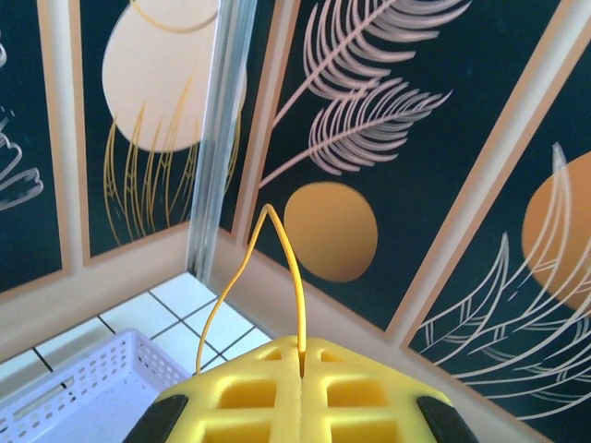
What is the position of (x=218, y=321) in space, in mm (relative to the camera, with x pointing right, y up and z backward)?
(-143, -187, -694)

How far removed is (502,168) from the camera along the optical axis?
0.441 m

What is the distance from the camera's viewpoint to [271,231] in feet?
2.245

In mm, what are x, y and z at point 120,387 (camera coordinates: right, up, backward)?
(-253, -239, -528)

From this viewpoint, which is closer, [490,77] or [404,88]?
[490,77]

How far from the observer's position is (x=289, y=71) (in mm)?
559

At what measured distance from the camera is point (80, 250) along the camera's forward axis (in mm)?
557

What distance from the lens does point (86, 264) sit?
1.893 ft

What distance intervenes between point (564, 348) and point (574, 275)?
104 millimetres

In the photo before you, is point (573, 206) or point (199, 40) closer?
point (573, 206)

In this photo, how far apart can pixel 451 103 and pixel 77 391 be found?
609mm

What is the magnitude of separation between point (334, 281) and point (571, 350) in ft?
1.111

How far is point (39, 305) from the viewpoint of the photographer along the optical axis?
54.1cm

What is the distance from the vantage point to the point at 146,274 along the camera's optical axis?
0.706 metres

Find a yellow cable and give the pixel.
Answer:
(295, 277)

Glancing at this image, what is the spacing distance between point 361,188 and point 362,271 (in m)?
0.140

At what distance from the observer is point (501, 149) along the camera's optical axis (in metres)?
0.435

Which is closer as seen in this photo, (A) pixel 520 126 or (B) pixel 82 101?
(A) pixel 520 126
